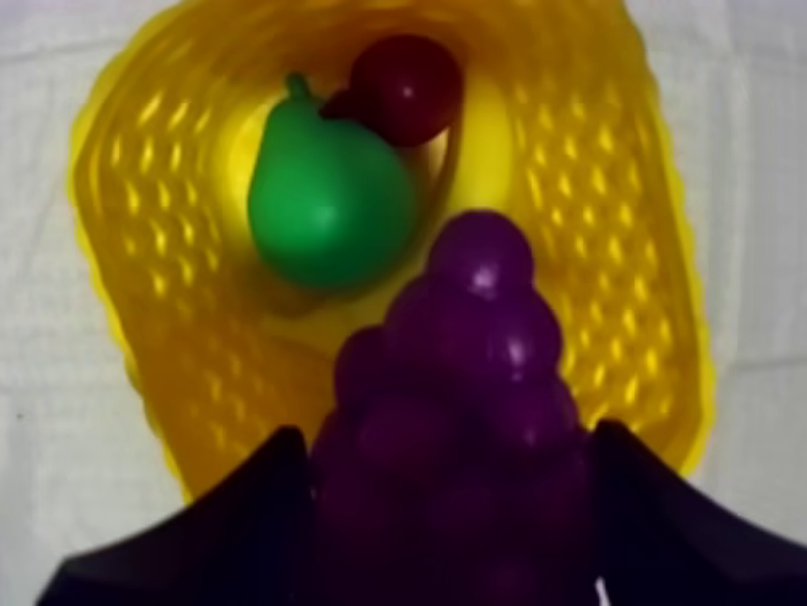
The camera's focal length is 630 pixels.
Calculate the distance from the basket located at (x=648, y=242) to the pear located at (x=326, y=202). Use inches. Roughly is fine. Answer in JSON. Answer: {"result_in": 5}
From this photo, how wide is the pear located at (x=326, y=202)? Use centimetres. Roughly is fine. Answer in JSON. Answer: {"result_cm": 7}
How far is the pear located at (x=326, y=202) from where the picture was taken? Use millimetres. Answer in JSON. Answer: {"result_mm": 210}
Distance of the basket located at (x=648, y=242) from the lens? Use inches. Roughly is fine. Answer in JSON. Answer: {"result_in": 9}
